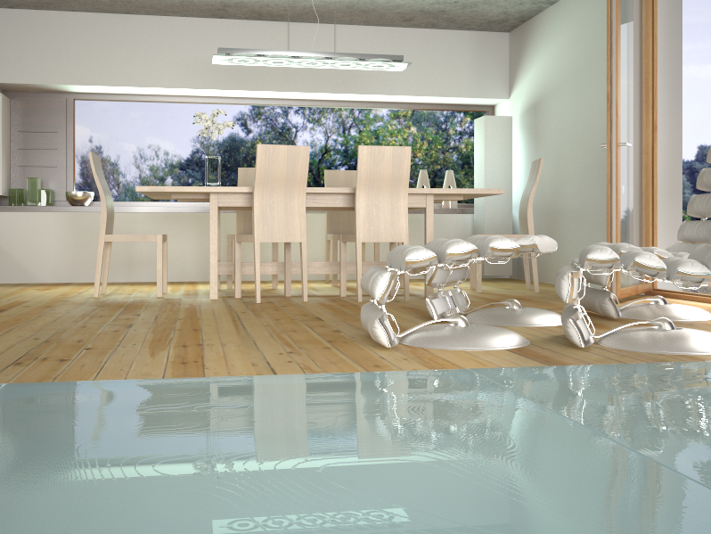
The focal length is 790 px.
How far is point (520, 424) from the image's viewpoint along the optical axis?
1.87 m

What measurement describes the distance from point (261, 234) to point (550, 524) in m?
4.00

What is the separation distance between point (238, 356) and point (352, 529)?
1726 mm

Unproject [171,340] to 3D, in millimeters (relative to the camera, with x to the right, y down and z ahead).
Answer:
(-763, 306, 3271)

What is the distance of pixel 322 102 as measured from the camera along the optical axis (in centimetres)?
788

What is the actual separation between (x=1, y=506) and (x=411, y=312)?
332 cm

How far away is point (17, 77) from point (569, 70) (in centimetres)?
482

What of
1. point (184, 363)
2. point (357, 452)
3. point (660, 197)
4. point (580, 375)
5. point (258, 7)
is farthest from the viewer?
point (258, 7)

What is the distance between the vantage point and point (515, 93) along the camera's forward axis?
771 centimetres

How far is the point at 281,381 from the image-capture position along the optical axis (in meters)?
2.40

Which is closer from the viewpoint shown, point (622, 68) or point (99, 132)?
point (622, 68)

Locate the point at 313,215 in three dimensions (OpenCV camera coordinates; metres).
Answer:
(-0.40, -0.49, 7.51)

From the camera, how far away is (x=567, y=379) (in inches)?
96.3

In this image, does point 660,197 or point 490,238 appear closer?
point 490,238

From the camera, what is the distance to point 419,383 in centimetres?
236

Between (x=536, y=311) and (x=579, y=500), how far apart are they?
2.68 meters

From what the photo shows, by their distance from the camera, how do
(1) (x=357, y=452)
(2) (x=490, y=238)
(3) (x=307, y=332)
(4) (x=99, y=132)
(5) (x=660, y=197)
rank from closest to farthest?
1. (1) (x=357, y=452)
2. (2) (x=490, y=238)
3. (3) (x=307, y=332)
4. (5) (x=660, y=197)
5. (4) (x=99, y=132)

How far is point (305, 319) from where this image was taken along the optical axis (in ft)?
13.4

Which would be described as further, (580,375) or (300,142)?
(300,142)

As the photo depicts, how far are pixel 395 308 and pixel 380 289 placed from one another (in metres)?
1.71

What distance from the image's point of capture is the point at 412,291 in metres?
6.04

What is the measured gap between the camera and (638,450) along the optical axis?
165 centimetres

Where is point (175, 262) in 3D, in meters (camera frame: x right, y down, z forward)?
(-1.67, -0.04, 7.26)
